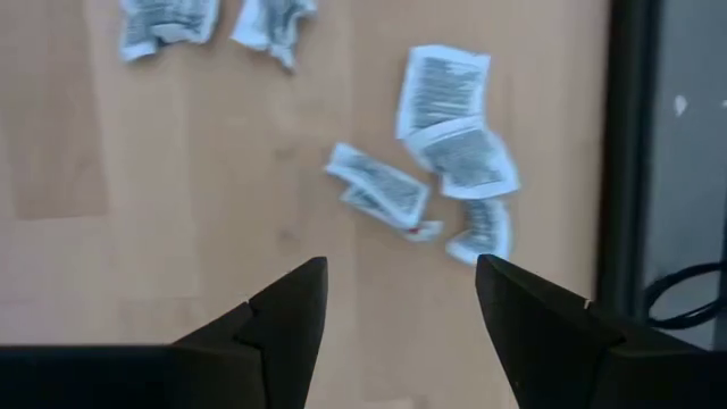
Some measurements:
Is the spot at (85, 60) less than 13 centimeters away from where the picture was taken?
no
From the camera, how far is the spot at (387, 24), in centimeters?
Approximately 21.0 centimeters.
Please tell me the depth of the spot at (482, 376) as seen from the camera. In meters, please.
About 0.240 meters from the camera.
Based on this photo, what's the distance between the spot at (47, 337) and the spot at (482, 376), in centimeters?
About 26.1 centimeters apart.
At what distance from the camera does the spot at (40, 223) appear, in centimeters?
Somewhere near 20.1 centimeters.
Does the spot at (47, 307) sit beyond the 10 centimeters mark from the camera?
yes
